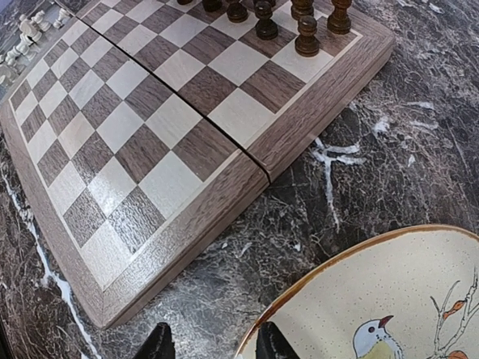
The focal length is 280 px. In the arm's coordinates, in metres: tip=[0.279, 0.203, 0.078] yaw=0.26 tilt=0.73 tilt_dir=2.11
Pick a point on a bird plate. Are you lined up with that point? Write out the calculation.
Bird plate: pixel (386, 315)
Going straight down, the gripper lands at: (242, 307)
Error right in the image ≈ 0.085 m
Error up in the image ≈ -0.008 m
Image right, in the arm's axes = (cos(yaw), sin(yaw)) = (cos(0.26), sin(0.26)) = (0.966, 0.257)
Image up, in the arm's axes = (-sin(yaw), cos(yaw)) = (-0.257, 0.966)
Move = error right × image right + error up × image up = 0.085 × (0.966, 0.257) + (-0.008) × (-0.257, 0.966) = (0.084, 0.014) m
Goal = tip + move = (0.279, 0.203) + (0.084, 0.014) = (0.363, 0.217) m
Distance to move = √(0.084² + 0.014²) = 0.085 m
Lined up (within 0.02 m)? 0.085 ≥ 0.02, so no
